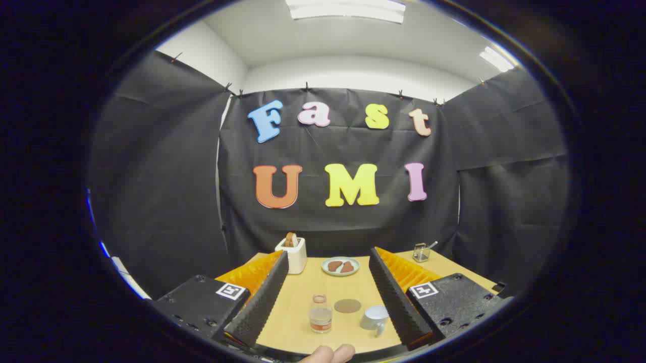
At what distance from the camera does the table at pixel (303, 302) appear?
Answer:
~44.8 centimeters
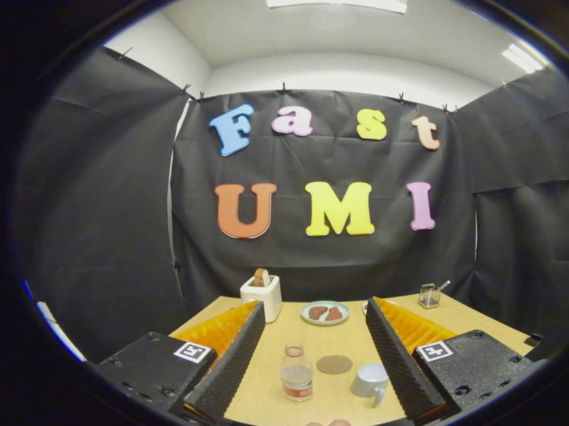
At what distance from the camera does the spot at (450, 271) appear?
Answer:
~87.8 centimeters
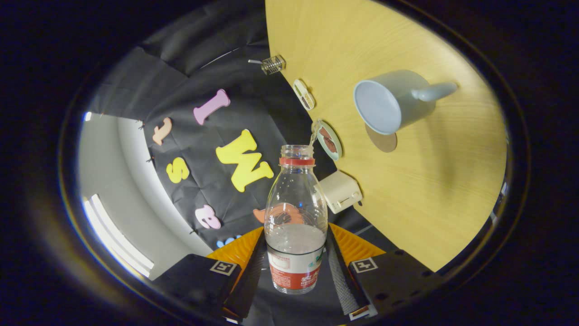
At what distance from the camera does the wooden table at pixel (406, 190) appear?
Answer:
~28.9 centimeters
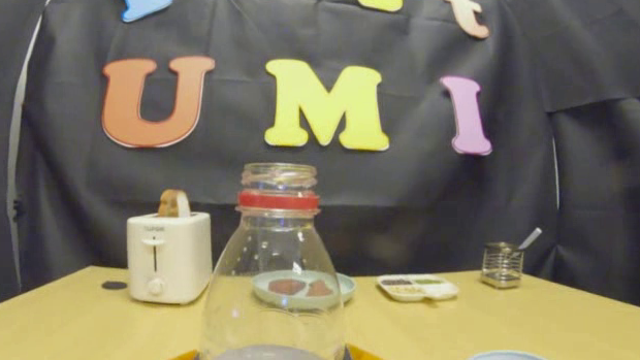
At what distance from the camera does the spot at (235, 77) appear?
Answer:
~86.1 centimeters
